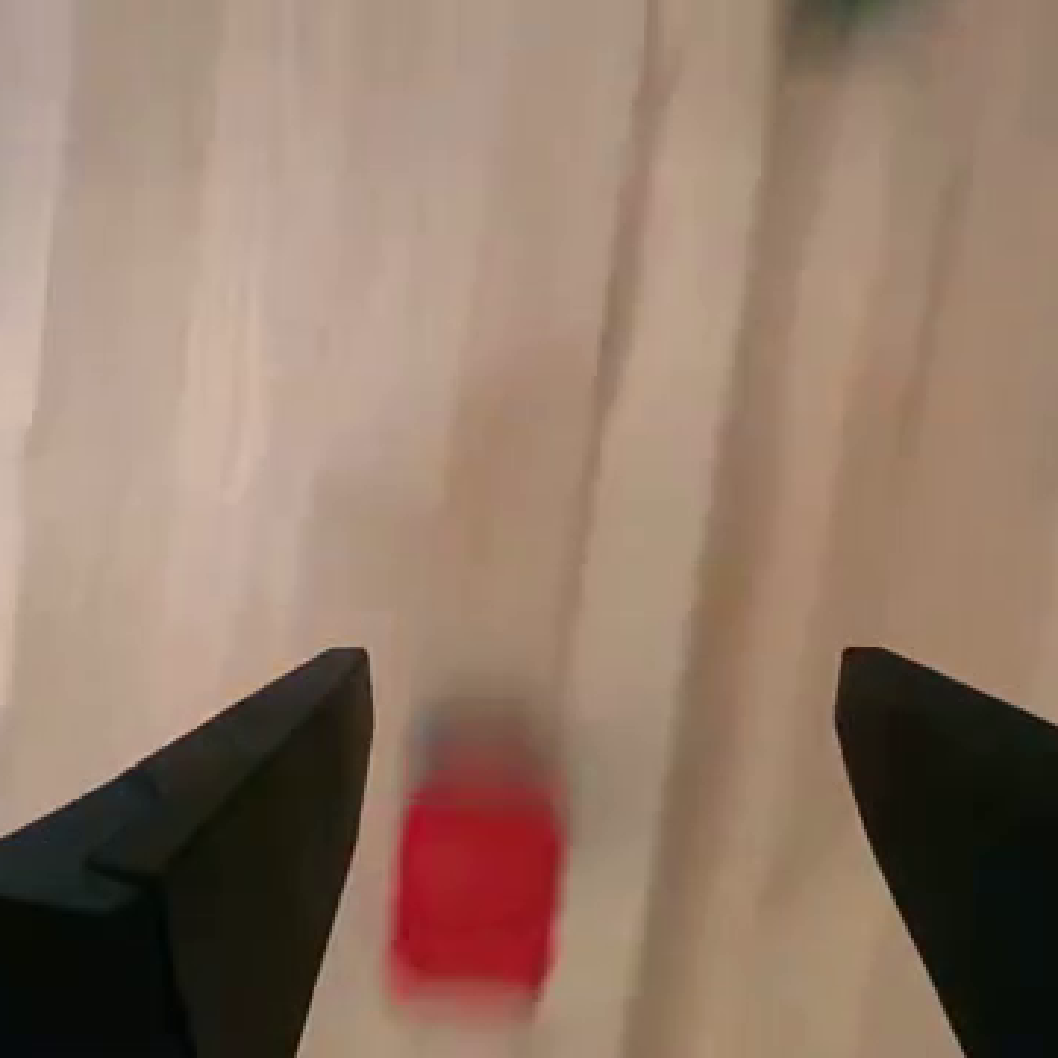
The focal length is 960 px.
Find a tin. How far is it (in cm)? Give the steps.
Location: (477, 880)
Edge pixels: (397, 847), (563, 866)
Size in pixels = sqrt((563 - 397)^2 + (866 - 847)^2) = 167 px
True size: about 4.8 cm
Distance from the camera = focal length * true size / size in pixels = 960 * 4.8 / 167 = 27.6 cm
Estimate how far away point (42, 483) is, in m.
0.323
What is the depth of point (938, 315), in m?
0.353
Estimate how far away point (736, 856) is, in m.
0.363
